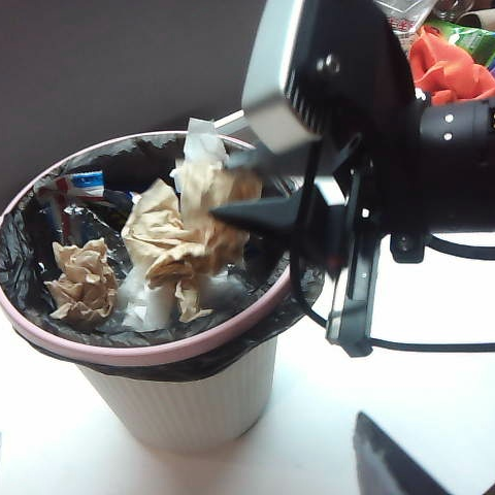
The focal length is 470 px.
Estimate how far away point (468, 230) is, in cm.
20.5
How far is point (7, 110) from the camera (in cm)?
67.8
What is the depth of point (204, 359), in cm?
30.5
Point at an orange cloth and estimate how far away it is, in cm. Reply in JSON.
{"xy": [446, 71], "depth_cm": 79.9}
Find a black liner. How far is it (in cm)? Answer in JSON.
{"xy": [131, 162], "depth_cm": 44.6}
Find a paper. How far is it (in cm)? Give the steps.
Location: (83, 293)
Endpoints: (78, 247), (84, 323)
Apparent size = √((84 - 78)² + (323 - 247)²) = 76 px
Physical size ≈ 5.3 cm
Depth = focal length × physical size / apparent size = 470 × 5.3 / 76 = 32.8 cm
